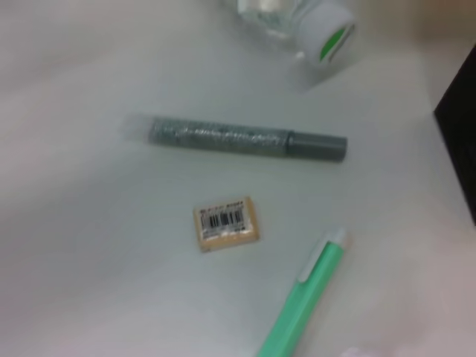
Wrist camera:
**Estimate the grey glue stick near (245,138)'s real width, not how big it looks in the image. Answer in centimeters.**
I'd say 1.6 centimeters.

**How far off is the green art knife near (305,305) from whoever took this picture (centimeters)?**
It's about 21.6 centimeters away.

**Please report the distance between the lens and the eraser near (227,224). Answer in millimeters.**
I'd estimate 233 millimeters.

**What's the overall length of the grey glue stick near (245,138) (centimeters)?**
Around 12.0 centimeters, longest side.

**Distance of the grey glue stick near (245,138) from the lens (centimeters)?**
Around 25.1 centimeters.

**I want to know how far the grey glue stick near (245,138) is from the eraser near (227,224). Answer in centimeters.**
approx 5.0 centimeters

